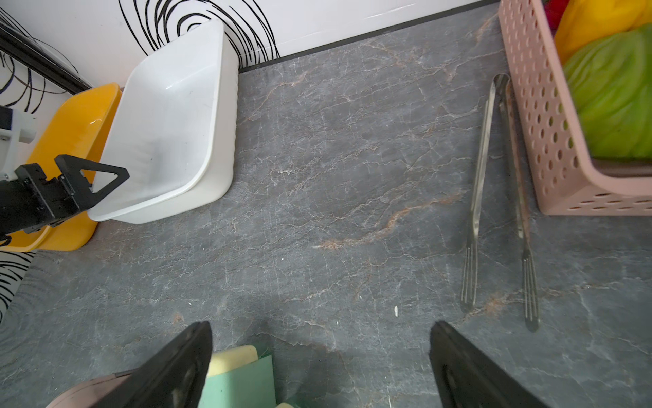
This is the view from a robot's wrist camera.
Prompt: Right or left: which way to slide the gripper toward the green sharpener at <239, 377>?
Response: The answer is left.

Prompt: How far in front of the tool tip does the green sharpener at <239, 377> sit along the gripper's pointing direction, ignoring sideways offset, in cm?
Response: Something like 4.8 cm.

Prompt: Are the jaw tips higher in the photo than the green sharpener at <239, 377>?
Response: Yes.

